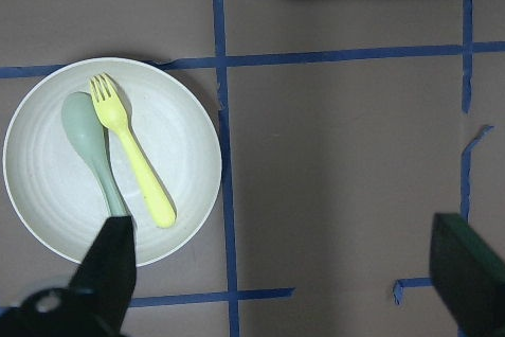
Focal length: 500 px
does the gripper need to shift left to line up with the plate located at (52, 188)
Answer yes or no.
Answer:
yes
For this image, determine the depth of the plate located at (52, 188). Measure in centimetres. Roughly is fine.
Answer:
about 48 cm
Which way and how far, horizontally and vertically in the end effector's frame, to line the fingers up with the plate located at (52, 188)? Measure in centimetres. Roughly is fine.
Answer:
20 cm left, then 10 cm down
